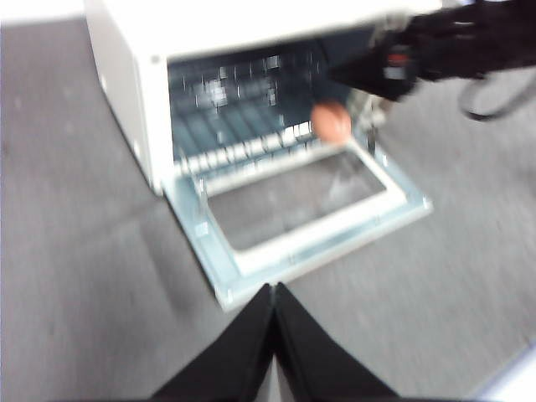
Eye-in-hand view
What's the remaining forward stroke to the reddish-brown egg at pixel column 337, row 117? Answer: roughly 40.2 cm
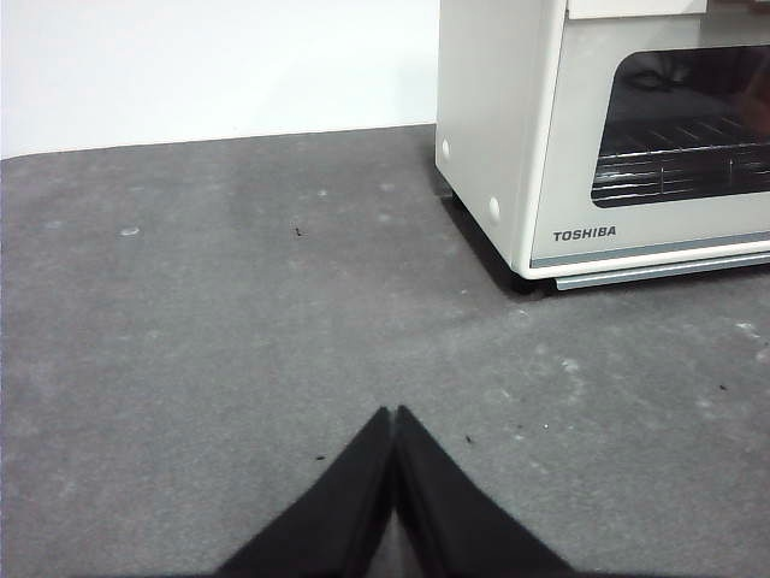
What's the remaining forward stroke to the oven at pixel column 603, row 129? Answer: roughly 20.9 cm
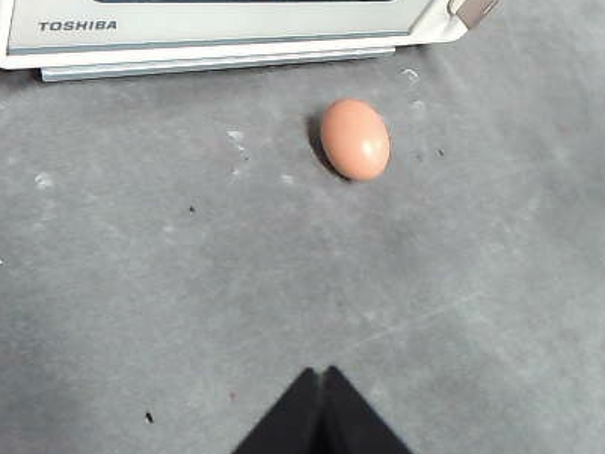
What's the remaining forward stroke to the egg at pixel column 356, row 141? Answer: roughly 33.1 cm
